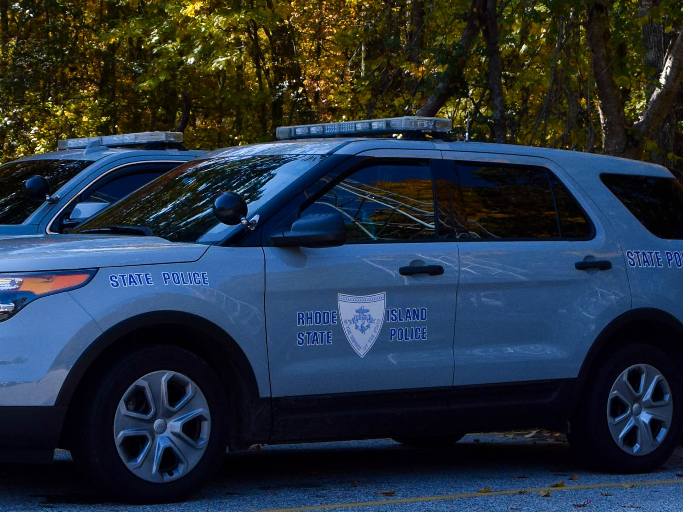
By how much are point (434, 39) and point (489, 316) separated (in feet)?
40.9

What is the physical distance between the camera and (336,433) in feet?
20.6

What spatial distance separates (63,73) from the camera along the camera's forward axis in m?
27.0

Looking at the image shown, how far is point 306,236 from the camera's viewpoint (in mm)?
5925

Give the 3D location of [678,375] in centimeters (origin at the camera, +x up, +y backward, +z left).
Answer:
(-72, -752, -202)

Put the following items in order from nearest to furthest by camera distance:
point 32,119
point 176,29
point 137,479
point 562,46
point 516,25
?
point 137,479 < point 562,46 < point 516,25 < point 176,29 < point 32,119

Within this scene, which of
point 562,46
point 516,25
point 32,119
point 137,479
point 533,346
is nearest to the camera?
point 137,479

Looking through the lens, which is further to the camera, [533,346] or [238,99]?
[238,99]

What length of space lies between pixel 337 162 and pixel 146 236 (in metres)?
1.06

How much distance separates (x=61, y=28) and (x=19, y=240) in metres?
21.3

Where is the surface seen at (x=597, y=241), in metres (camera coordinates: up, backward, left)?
(0.09, -7.23, -1.48)

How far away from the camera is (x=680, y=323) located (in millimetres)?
7531

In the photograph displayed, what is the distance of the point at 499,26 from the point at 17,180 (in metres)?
5.47

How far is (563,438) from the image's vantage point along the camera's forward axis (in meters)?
9.04

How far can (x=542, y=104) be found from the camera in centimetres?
1313

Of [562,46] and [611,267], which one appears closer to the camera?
[611,267]

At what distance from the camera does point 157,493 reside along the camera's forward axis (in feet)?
18.7

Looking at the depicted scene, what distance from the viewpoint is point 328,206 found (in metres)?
6.32

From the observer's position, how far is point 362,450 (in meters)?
8.16

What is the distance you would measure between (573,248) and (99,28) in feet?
69.2

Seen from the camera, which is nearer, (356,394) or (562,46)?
(356,394)

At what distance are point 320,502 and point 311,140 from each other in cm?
201

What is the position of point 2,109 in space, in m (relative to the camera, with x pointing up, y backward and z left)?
(3.22, -26.63, 7.43)
